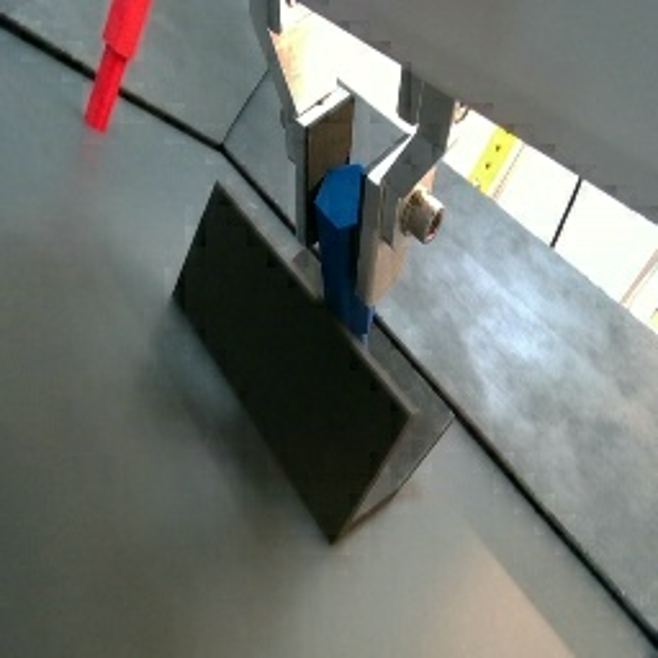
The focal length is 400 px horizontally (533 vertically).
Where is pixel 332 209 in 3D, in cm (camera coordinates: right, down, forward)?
(0.4, -3.1, 13.5)

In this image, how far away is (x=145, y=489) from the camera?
0.373ft

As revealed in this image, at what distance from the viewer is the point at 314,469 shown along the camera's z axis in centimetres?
15.1

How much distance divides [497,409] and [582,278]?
0.528 feet

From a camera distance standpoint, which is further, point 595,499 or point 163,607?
point 595,499

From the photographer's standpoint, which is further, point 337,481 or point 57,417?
point 337,481

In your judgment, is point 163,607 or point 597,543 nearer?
point 163,607

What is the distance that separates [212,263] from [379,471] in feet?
0.34

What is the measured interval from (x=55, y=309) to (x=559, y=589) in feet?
0.94

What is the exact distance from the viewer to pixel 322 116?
0.13 m

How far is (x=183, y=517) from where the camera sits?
116 millimetres

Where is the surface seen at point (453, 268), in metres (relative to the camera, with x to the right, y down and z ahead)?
(0.137, -0.049, 0.416)

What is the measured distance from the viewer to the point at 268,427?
0.536 feet

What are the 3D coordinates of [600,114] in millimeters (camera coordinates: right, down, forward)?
(40, -23, 56)

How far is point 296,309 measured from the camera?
0.515 ft

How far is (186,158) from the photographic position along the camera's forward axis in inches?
15.58

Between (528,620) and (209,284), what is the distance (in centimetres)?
19.4

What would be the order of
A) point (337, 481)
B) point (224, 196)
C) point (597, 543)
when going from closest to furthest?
point (337, 481) < point (224, 196) < point (597, 543)

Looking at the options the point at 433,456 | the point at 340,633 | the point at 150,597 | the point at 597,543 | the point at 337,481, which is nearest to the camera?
the point at 150,597

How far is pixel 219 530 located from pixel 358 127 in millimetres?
478

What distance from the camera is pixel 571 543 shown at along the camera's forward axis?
0.30m

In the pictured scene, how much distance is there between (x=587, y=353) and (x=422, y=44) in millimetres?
380

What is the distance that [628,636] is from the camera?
25.8 cm
